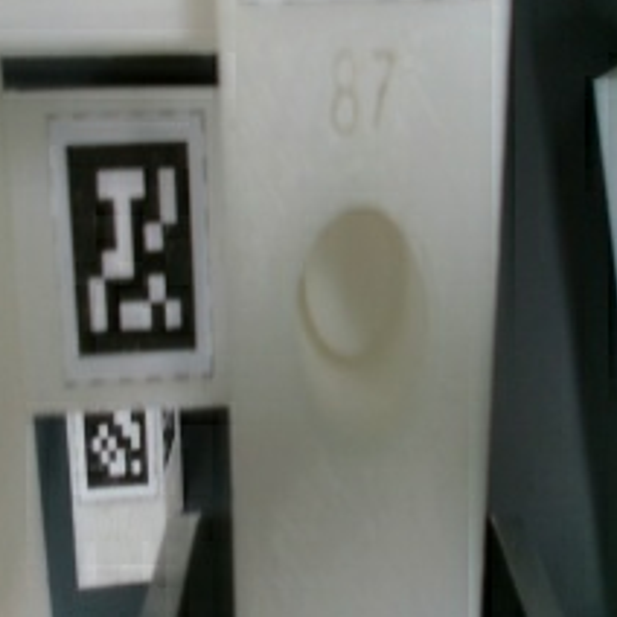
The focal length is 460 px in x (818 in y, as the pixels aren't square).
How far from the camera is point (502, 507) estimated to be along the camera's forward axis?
7.52 inches

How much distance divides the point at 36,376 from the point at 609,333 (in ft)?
0.645

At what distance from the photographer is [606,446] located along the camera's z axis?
0.189 m

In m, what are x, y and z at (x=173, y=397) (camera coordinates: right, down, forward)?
(-0.023, 0.009, 0.078)

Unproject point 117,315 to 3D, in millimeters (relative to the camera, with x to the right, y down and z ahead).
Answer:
(-32, 1, 77)

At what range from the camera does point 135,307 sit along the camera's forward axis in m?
0.077

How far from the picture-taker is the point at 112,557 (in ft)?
0.518

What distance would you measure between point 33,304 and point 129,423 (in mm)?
80

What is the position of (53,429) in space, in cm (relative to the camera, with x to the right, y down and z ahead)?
(-10.0, 2.7, 18.3)

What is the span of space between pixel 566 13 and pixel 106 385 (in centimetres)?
17.2

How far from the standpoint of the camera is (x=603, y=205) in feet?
0.582

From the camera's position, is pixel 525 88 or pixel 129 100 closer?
pixel 129 100

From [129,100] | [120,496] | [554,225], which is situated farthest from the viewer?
[554,225]

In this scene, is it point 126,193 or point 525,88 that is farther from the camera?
point 525,88

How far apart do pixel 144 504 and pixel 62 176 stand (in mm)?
97

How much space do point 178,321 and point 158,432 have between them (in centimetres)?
8.5

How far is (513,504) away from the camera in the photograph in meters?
0.191

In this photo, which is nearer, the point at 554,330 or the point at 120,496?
the point at 120,496

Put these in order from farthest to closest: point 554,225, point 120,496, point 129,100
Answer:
point 554,225 → point 120,496 → point 129,100

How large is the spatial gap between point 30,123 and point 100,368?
0.024 m

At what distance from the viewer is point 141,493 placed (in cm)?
15.6

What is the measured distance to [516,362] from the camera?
184 mm

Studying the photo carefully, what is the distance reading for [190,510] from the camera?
188mm
